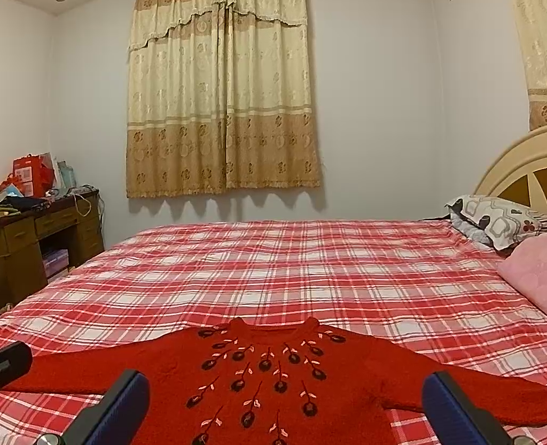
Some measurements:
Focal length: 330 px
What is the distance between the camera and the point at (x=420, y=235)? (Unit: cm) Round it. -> 129 cm
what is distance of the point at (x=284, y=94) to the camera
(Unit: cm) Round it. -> 225 cm
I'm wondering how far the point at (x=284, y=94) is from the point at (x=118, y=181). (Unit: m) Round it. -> 1.48 m
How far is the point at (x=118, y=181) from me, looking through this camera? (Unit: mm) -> 2500 mm
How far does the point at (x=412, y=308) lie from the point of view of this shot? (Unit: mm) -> 640 mm
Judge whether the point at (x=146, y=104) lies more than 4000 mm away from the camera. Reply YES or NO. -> NO
